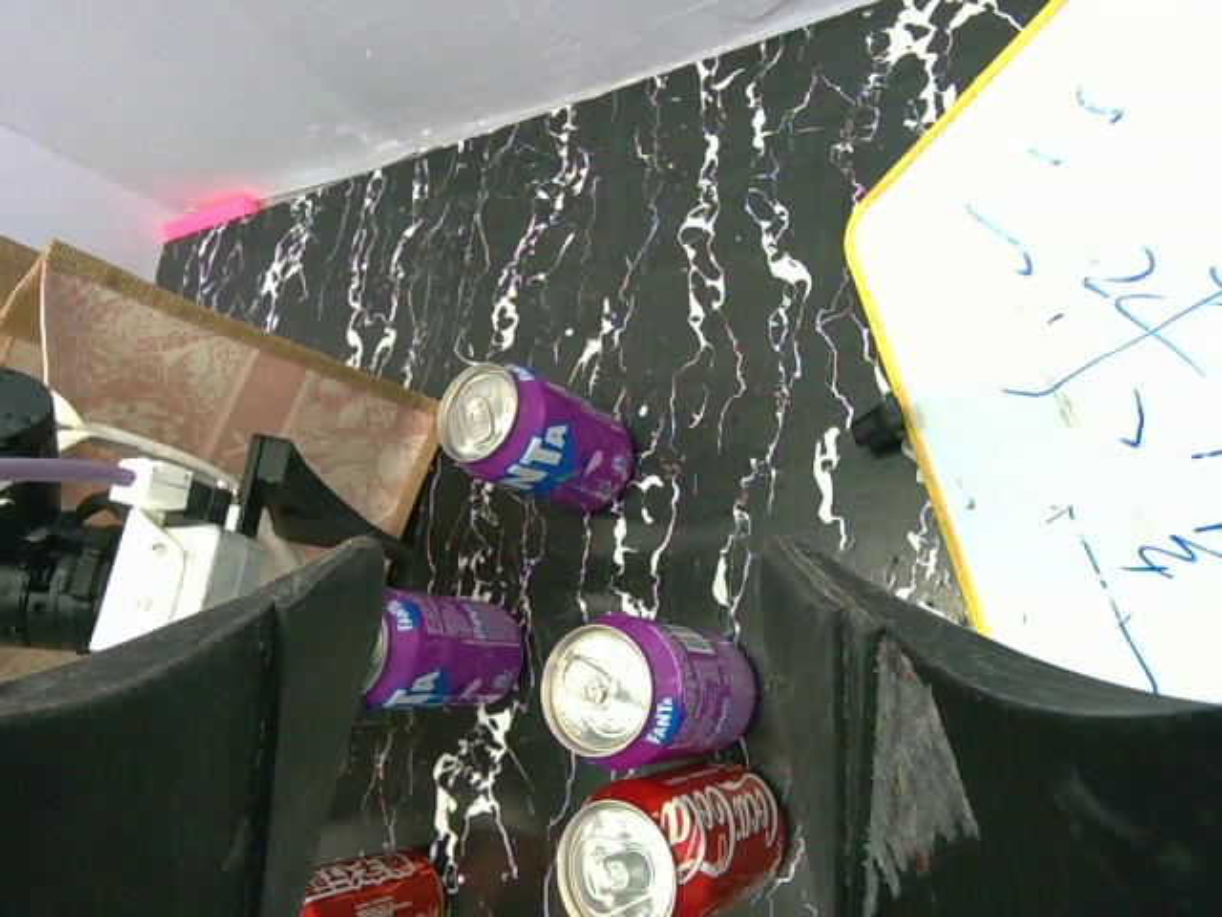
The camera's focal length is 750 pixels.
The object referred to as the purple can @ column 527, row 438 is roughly 119 millimetres long.
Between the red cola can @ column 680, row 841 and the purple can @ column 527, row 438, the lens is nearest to the red cola can.
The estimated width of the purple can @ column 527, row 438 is 60 millimetres.
